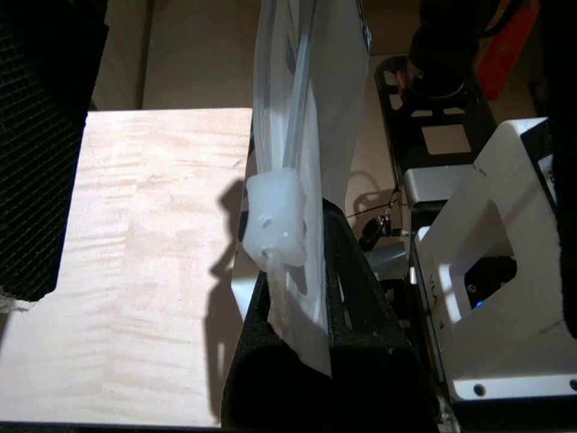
Q1. which is nearer, point (x=425, y=142) or point (x=79, y=216)
A1. Point (x=79, y=216)

Q2. Give me the depth of point (x=461, y=369). (in centimeters) Don't use digits.
A2. Thirty-seven centimetres

Q3. Answer this for the image: point (x=62, y=147) closer to the camera than point (x=500, y=293)? True or false?
A3. True

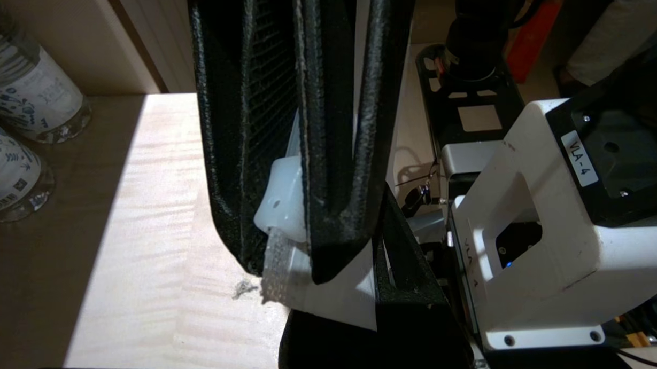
Q4. which is nearer, point (x=16, y=273) or point (x=52, y=139)
A4. Point (x=16, y=273)

Q5. Give me the depth of point (x=6, y=275). (in centimeters) Don't use digits.
A5. Twenty-eight centimetres

Q6. Answer this for the image: point (x=257, y=181) closer to the camera than point (x=598, y=300)? True or false?
A6. True

